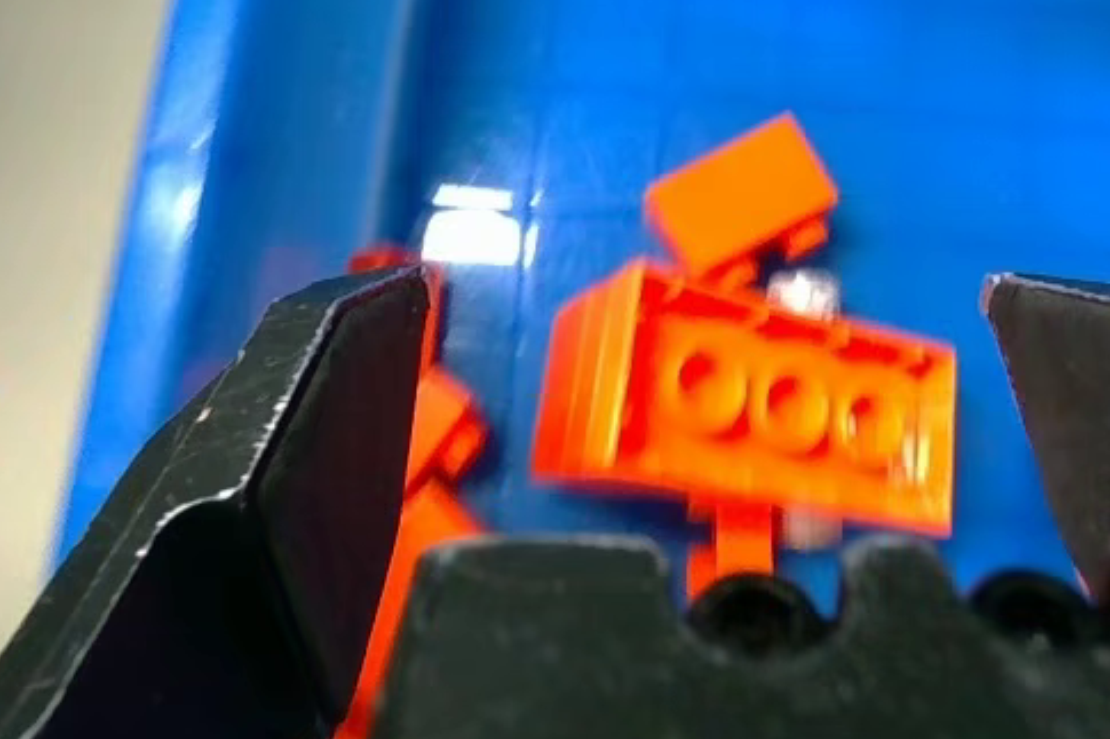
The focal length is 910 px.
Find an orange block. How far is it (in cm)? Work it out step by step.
Location: (758, 197)
Endpoints: (671, 249), (823, 168)
Size in the image = sqrt((823 - 671)^2 + (249 - 168)^2) = 172 px
Actual size: about 3.0 cm
Distance = focal length * actual size / size in the image = 910 * 3.0 / 172 = 15.9 cm
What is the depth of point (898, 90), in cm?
17.7
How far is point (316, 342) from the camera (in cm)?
7.1
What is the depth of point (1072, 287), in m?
0.089
